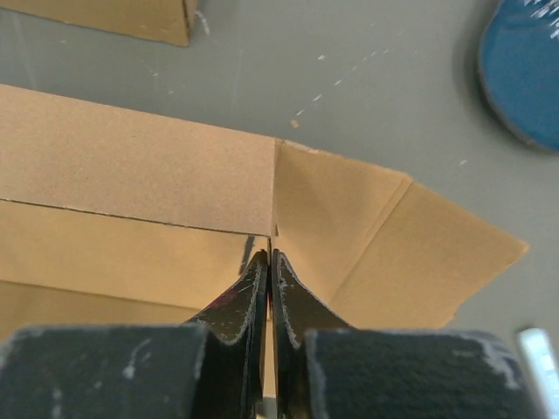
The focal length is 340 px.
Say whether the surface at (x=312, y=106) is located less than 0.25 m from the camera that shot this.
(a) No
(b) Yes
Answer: a
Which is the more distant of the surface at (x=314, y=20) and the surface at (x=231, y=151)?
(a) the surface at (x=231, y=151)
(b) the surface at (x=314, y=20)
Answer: b
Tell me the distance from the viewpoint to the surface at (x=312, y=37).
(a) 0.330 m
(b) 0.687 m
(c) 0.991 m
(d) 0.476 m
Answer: a
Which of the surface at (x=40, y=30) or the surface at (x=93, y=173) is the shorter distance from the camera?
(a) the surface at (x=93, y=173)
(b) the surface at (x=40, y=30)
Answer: a
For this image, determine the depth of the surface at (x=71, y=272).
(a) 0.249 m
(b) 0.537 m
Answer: a
